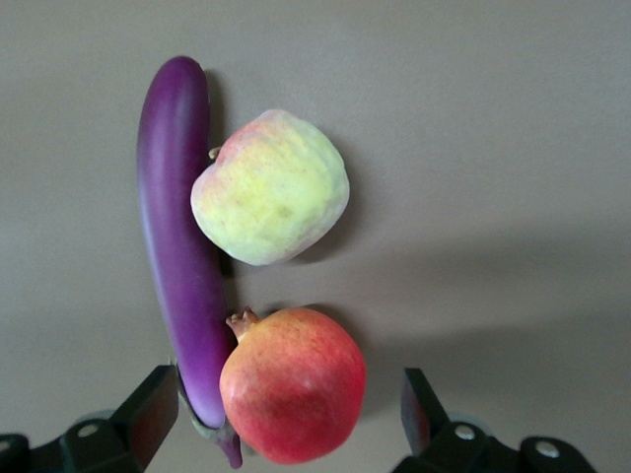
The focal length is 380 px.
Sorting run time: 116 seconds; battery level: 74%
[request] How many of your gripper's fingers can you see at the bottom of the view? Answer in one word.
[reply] Two
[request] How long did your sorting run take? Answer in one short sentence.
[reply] The sorting run took 116 seconds.
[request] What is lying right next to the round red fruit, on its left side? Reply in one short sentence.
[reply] A long purple eggplant is lying to the left of the red fruit.
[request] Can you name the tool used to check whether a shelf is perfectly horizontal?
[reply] A spirit level
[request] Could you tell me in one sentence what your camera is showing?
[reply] A purple eggplant, a pale yellow-green fruit with a pink blush and a red pomegranate lie on a plain grey surface, with black gripper fingers at the bottom.
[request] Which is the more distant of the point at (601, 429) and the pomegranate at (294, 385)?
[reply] point at (601, 429)
